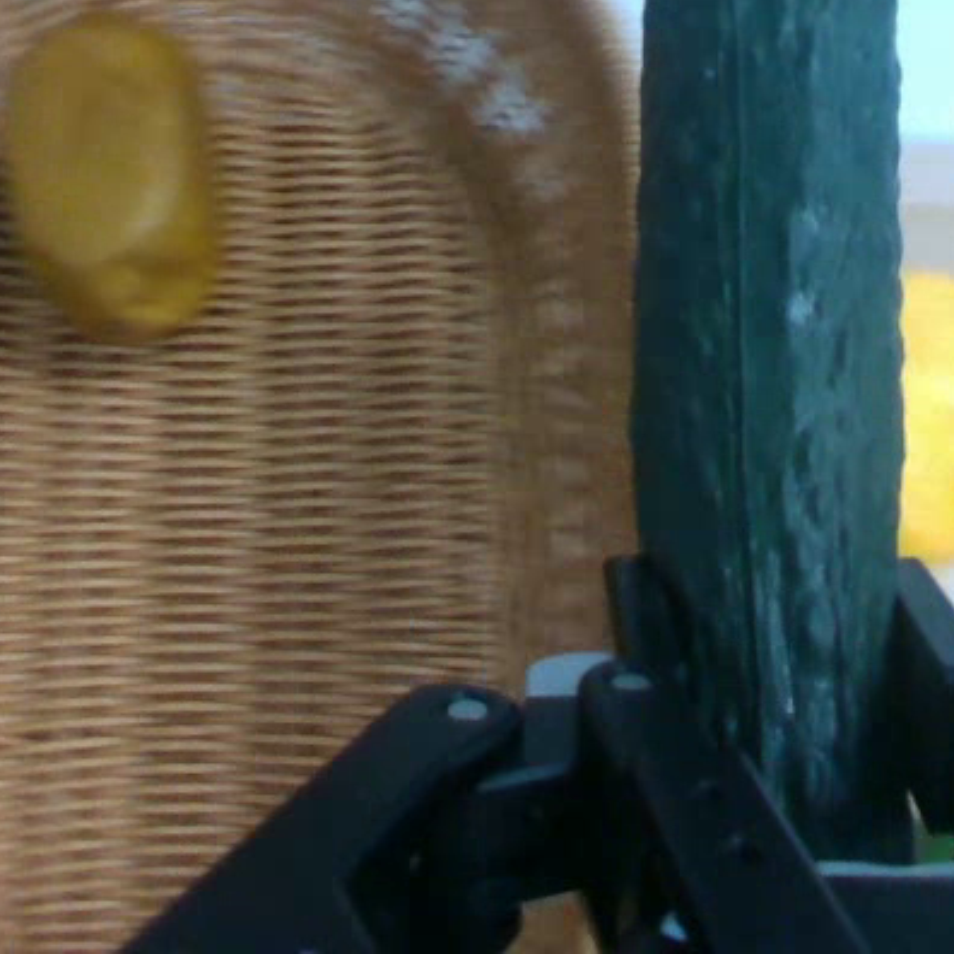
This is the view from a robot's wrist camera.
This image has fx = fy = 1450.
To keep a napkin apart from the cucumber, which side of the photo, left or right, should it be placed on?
left
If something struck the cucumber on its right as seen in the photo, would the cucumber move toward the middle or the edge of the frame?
the middle
